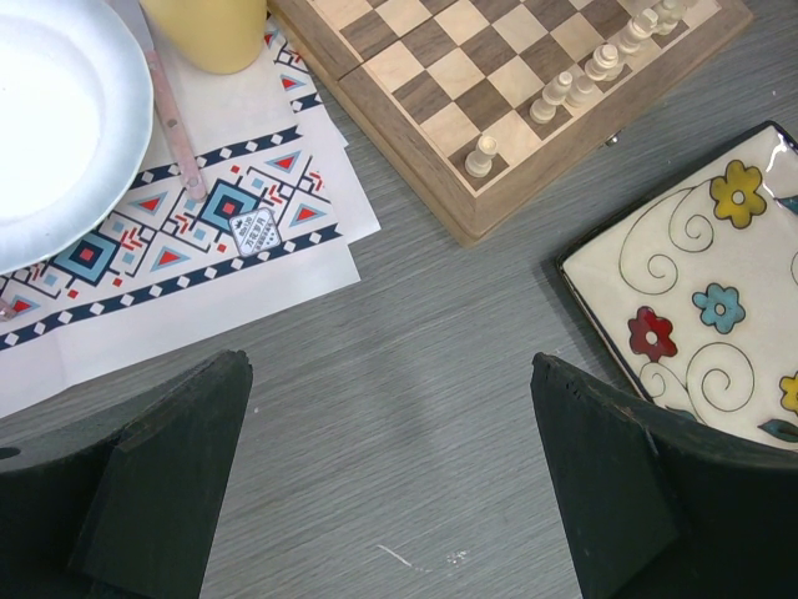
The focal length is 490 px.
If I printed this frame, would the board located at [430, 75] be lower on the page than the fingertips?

no

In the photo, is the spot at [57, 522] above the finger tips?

no

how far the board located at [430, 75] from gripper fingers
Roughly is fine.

26 centimetres

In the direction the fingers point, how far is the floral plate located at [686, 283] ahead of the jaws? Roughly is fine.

14 centimetres

